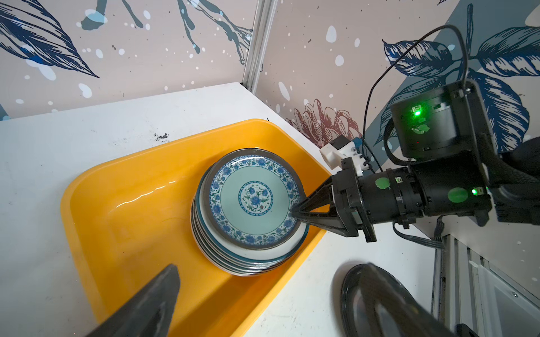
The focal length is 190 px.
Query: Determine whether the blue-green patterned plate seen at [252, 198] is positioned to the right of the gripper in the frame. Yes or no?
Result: No
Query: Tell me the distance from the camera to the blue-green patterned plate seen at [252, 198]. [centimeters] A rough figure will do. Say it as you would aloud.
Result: Thirty centimetres
